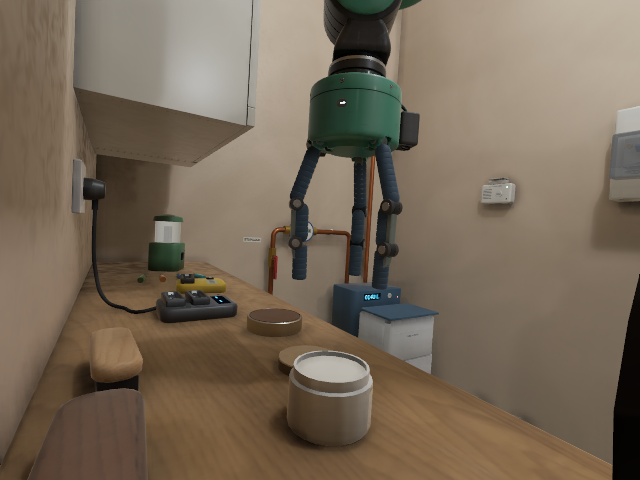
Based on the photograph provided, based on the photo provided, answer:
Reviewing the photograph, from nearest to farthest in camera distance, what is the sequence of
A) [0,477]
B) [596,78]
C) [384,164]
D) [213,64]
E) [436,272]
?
[0,477], [384,164], [213,64], [596,78], [436,272]

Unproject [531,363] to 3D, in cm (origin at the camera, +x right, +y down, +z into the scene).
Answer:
(76.5, 44.7, 119.0)

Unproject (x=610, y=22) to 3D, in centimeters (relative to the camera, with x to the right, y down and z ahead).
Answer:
(90.8, -67.9, 102.8)

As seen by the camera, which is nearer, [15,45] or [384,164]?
[15,45]

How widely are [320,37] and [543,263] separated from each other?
4.424ft

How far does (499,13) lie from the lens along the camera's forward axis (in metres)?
1.331

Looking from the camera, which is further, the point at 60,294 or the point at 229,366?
the point at 60,294

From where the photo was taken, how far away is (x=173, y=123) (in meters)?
0.627

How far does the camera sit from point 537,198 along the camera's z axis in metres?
1.190

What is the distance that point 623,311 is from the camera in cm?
98.1

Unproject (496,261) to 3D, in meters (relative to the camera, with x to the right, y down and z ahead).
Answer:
(0.702, 0.086, 1.310)

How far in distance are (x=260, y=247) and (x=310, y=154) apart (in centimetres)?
112.8

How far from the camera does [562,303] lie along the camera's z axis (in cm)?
111.4

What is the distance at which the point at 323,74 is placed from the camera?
1557mm

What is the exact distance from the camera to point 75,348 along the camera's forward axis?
0.386 m

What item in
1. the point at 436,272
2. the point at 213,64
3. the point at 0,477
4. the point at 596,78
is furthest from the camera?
the point at 436,272

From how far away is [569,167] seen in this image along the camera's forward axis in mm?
1109

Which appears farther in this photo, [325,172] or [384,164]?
[325,172]

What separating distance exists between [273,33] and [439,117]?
2.753 ft

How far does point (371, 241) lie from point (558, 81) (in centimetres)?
101.0

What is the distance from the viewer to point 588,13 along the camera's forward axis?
1077mm

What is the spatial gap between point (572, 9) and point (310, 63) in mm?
986

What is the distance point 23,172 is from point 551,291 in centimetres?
138.1
